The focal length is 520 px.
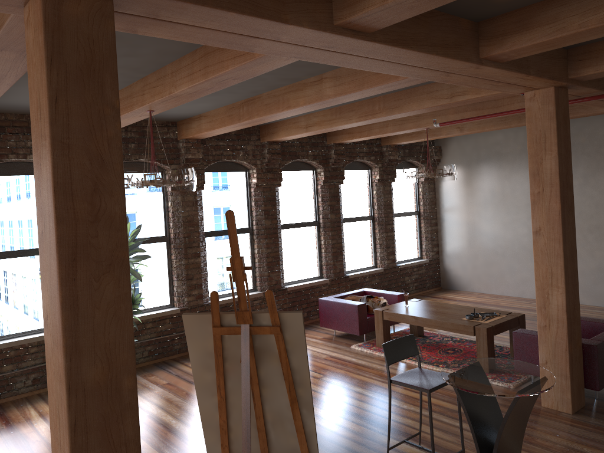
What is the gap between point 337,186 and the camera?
31.6ft

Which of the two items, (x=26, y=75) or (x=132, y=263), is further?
(x=132, y=263)

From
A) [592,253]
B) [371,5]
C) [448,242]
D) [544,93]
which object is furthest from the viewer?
[448,242]

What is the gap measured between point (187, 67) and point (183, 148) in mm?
3397

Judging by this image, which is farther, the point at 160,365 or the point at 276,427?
the point at 160,365

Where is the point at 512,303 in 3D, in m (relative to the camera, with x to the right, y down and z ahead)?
(3.90, 1.87, 9.67)

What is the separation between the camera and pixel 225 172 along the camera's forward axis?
27.4 ft

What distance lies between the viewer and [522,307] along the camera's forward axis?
9340mm

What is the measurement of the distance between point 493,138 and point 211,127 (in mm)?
6163

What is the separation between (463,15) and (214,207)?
537 cm

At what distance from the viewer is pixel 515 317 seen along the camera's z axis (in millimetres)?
6457

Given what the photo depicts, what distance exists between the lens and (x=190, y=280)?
25.2 ft

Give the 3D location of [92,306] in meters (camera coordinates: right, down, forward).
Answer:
(-0.86, 0.43, 2.15)

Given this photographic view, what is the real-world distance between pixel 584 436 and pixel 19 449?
5069 millimetres

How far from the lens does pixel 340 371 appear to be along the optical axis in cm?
650

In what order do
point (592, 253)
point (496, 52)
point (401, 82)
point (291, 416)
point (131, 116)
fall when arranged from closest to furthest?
point (291, 416), point (496, 52), point (401, 82), point (131, 116), point (592, 253)

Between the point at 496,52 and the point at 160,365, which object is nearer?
the point at 496,52

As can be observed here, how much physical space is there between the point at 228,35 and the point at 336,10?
0.61 m

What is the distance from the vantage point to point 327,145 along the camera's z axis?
31.1 feet

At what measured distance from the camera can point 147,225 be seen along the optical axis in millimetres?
7499

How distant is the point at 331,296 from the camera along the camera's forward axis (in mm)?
8276

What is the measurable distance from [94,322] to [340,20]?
1.96 meters

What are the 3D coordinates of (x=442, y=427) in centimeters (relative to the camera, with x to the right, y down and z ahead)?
(129, 207, 480)
